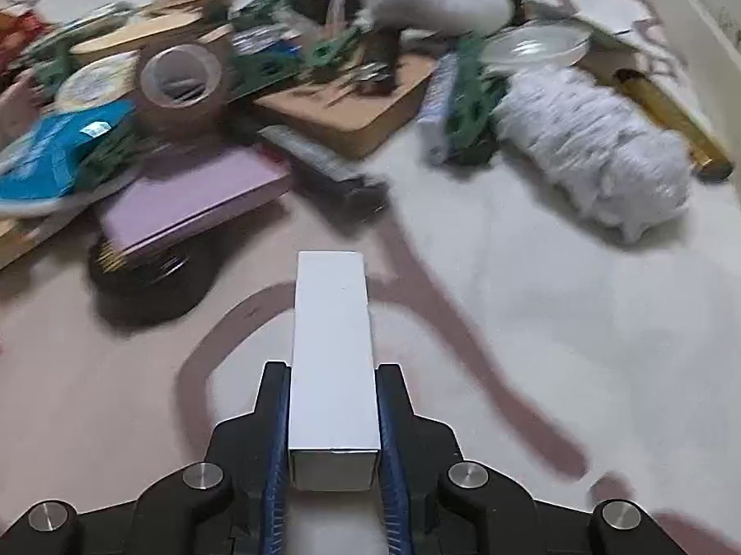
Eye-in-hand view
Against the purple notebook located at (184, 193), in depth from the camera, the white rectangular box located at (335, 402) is closer.
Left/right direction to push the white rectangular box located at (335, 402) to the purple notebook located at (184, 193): left.
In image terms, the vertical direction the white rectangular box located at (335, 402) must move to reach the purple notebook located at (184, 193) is up.
